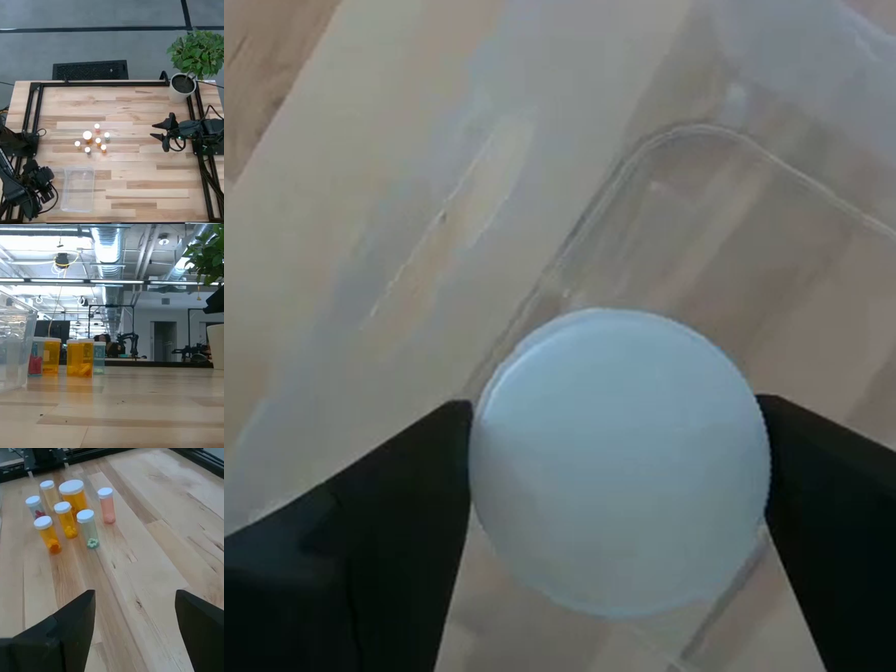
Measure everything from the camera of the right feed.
Input: Estimate the straight-line distance from the gripper tips to the bottle at (622, 457).
Output: ~0.6 inches.
